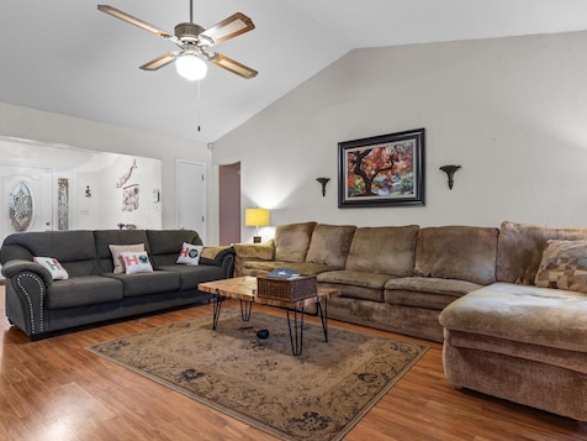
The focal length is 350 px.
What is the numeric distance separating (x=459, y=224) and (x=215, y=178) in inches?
167

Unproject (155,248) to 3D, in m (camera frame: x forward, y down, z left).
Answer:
(4.55, 0.35, 1.73)

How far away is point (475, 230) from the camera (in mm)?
3270

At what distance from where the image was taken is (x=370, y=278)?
132 inches

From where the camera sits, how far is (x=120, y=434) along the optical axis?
68.3 inches

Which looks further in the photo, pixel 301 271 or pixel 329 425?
pixel 301 271

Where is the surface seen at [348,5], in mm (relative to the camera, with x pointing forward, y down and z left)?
(3210, -2006, -519)

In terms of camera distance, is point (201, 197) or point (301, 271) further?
point (201, 197)

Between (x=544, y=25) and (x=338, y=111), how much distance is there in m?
2.32

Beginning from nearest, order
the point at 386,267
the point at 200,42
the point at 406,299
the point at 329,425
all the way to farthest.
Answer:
the point at 329,425, the point at 200,42, the point at 406,299, the point at 386,267

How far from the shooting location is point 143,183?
6270 millimetres

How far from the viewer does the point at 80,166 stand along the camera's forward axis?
6940 millimetres

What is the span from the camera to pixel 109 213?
7.29 meters

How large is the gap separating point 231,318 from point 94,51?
9.94 ft

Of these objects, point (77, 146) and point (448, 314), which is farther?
point (77, 146)

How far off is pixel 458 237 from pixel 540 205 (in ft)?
2.58

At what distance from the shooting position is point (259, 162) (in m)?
5.54

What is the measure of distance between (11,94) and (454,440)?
17.1 ft

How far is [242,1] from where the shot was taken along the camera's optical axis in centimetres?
328

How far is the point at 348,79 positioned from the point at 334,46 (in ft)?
1.44

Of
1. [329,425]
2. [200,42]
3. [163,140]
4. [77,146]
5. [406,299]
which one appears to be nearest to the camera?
[329,425]

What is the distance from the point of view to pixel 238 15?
216cm

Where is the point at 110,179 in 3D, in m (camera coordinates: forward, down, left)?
(7.21, -0.82, 3.63)
